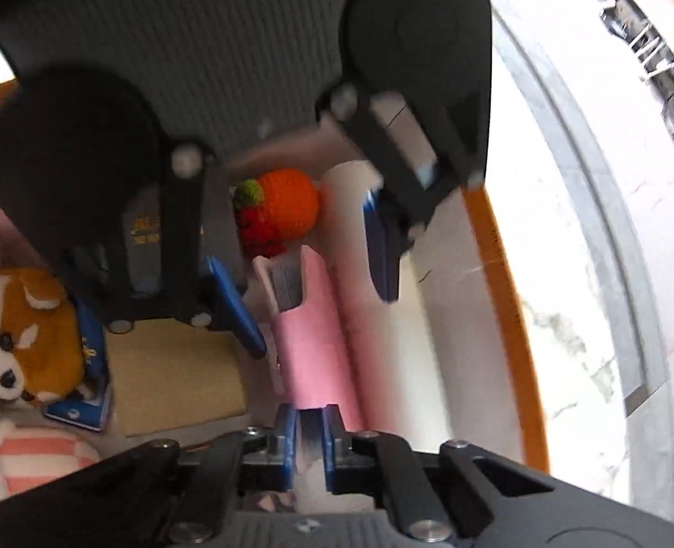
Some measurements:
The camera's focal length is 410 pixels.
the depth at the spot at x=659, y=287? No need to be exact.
I'd estimate 116 centimetres.
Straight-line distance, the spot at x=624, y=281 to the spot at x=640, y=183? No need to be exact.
41 centimetres
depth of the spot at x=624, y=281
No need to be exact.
112 centimetres from the camera.
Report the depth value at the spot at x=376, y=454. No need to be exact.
The camera is 9 centimetres from the spot at x=376, y=454.
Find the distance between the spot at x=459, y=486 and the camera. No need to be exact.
7 centimetres from the camera.
